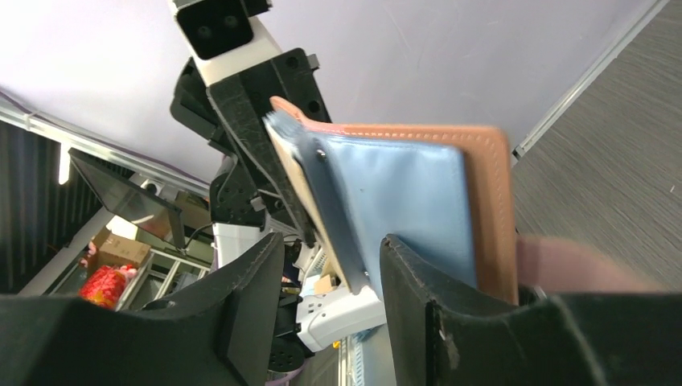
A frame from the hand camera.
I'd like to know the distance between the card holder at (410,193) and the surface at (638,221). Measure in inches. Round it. roughly 16 inches
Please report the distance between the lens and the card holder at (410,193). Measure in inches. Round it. roughly 5 inches
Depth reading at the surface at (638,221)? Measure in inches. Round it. roughly 15 inches
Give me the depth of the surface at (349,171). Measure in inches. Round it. roughly 5 inches
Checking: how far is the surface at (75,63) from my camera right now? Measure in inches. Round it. roughly 23 inches
